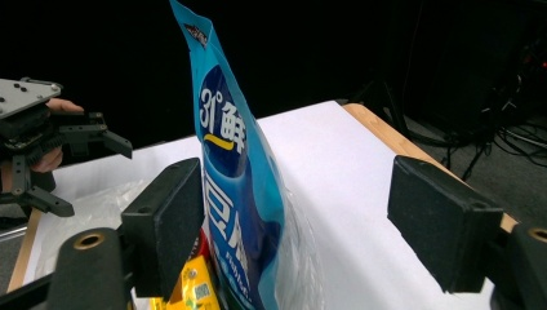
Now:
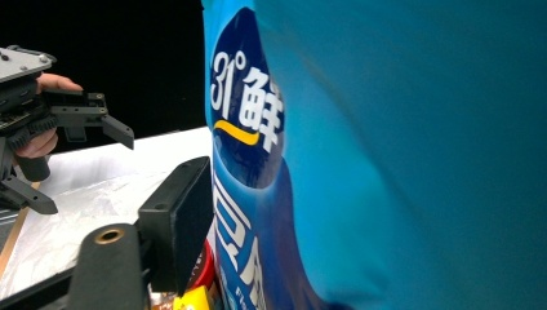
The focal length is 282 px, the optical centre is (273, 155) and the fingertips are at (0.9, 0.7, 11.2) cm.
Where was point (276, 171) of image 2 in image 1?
[244, 165]
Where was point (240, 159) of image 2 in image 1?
[223, 160]
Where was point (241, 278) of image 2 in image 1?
[229, 244]
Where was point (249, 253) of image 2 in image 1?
[233, 224]
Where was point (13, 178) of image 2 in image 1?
[36, 188]
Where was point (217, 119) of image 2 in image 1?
[205, 133]
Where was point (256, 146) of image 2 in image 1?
[232, 150]
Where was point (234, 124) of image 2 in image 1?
[217, 137]
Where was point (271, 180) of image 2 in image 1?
[242, 171]
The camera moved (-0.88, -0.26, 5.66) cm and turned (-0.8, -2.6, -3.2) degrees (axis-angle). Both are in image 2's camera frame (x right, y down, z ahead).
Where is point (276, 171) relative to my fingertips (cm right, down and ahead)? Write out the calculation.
Same point in image 1: (244, 165)
Lens distortion: small, but the parallax is too slight for a reliable depth
Estimated depth ≈ 9.0 cm
Right of the camera = (x - centre x) * depth / focal length = (276 - 273) * 9.0 / 282 = 0.1 cm
Down from the camera = (y - centre y) * depth / focal length = (171 - 155) * 9.0 / 282 = 0.5 cm
Offset = (right, down, depth) - fingertips = (0.1, 0.5, 9.0) - (0.9, 0.7, 11.2) = (-0.8, -0.2, -2.2) cm
If I closed now, would that point be between the fingertips? yes
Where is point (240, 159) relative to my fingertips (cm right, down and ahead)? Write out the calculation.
Same point in image 1: (223, 160)
Lens distortion: small
With the camera's turn undone = (223, 160) rotated by (0.8, 2.6, 3.2) degrees = (236, 154)
Shift in y = 154 - 159 = -5 px, too small to triangulate
Estimated depth ≈ 10.9 cm
Right of the camera = (x - centre x) * depth / focal length = (240 - 273) * 10.9 / 282 = -1.3 cm
Down from the camera = (y - centre y) * depth / focal length = (159 - 155) * 10.9 / 282 = 0.2 cm
Offset = (right, down, depth) - fingertips = (-1.3, 0.2, 10.9) - (0.9, 0.7, 11.2) = (-2.2, -0.5, -0.3) cm
If I closed now, would that point be between the fingertips? maybe
